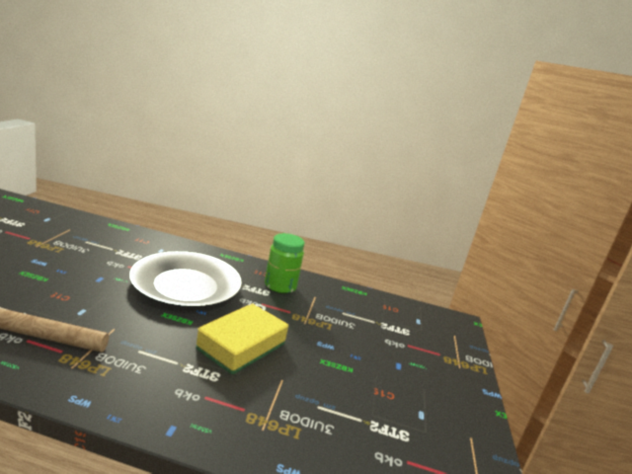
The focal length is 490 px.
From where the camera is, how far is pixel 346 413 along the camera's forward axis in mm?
622

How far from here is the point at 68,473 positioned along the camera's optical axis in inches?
52.42

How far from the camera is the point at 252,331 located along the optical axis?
0.683 metres

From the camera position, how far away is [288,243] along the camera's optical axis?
33.10 inches

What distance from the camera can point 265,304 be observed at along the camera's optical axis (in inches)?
32.48

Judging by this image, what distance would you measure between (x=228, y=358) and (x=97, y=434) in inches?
7.18

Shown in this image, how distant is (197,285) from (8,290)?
0.933ft

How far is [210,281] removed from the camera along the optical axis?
84.9cm

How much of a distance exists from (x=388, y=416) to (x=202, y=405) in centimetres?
23.7

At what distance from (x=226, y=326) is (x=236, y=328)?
1.4cm

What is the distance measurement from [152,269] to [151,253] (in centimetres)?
8.5

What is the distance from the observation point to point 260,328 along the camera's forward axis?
69.4 cm

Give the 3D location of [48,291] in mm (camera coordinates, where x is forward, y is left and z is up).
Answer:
(726, 411, -84)

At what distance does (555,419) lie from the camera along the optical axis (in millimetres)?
1287

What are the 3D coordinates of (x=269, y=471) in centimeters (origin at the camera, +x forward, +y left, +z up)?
(51.4, 5.0, -24.8)

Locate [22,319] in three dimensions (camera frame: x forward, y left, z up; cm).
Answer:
(61.5, 38.4, -10.8)

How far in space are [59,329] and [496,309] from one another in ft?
4.580

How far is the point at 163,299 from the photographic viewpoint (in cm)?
73.8
